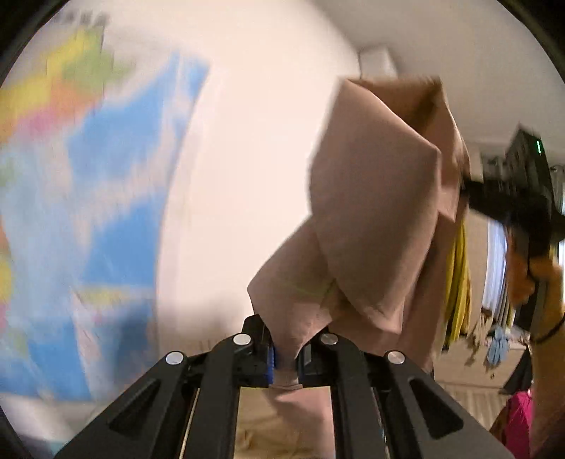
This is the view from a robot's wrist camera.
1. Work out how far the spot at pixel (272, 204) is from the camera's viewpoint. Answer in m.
Close to 0.437 m.
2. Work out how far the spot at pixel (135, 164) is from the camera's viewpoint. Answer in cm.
About 23.0 cm.
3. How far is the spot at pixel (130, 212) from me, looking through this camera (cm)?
Approximately 23.4 cm.
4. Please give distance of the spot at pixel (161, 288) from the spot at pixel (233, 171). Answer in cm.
approx 22.7 cm
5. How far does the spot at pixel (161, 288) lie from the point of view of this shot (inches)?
Approximately 10.9 in.
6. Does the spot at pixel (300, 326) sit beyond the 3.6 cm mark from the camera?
Yes
